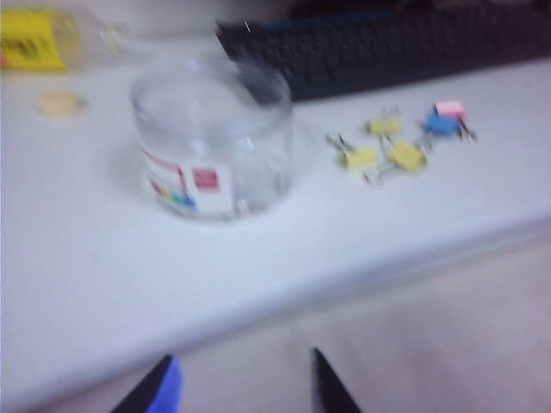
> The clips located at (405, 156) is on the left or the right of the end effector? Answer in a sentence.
The clips located at (405, 156) is positioned to the gripper's right.
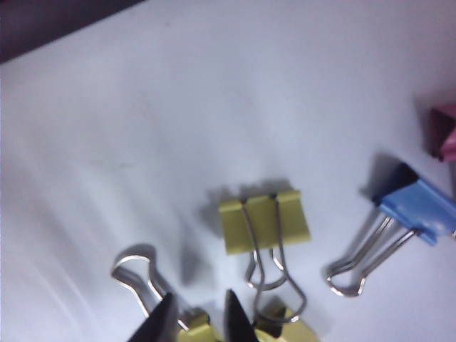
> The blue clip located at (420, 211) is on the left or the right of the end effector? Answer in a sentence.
The blue clip located at (420, 211) is positioned to the gripper's right.
